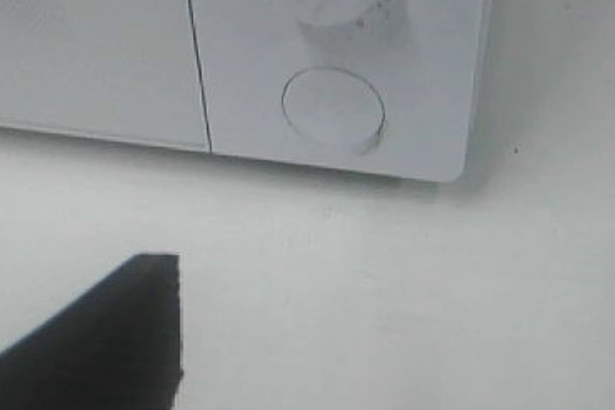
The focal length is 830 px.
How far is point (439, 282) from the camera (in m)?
0.285
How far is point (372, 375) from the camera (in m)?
0.254
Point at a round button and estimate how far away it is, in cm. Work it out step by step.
Location: (332, 105)
Edge pixels: (283, 95), (383, 120)
Size in pixels = √((383 - 283)² + (120 - 95)²) = 103 px
Actual size ≈ 3.5 cm
Distance from the camera = focal length × actual size / size in pixels = 830 × 3.5 / 103 = 28.2 cm
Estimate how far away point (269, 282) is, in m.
0.281
